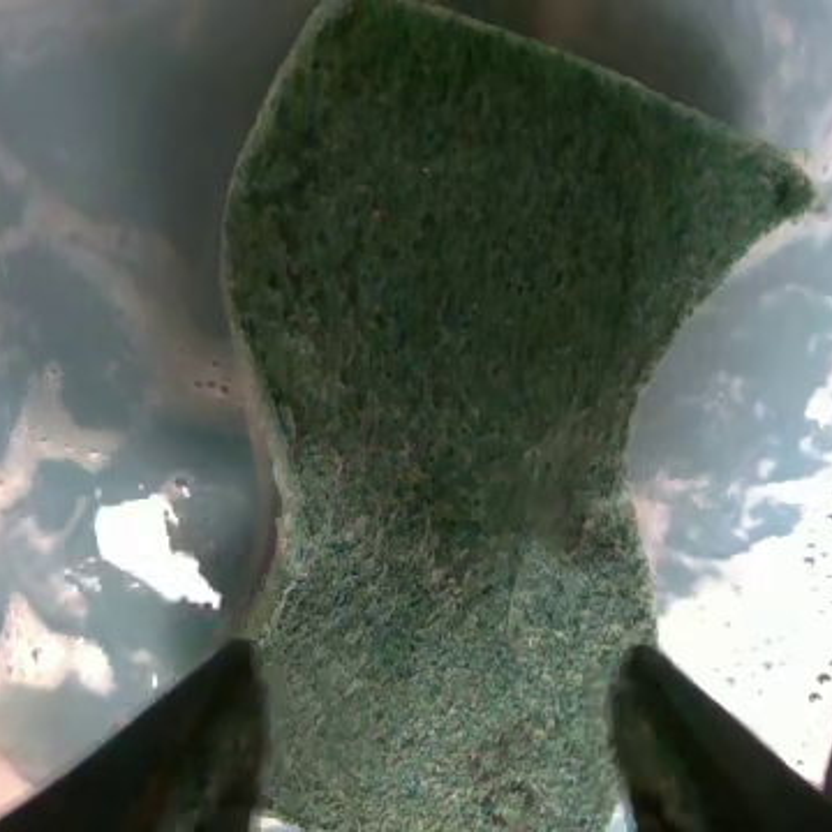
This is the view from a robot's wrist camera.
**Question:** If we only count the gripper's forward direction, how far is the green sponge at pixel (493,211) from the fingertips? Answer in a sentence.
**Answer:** To be level with the green sponge at pixel (493,211), the gripper must still advance 0.022 meters.

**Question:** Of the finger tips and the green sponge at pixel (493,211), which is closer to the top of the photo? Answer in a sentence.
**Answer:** The green sponge at pixel (493,211) is closer to the top edge than the finger tips.

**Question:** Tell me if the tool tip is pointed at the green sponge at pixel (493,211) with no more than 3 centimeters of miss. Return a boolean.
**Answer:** False

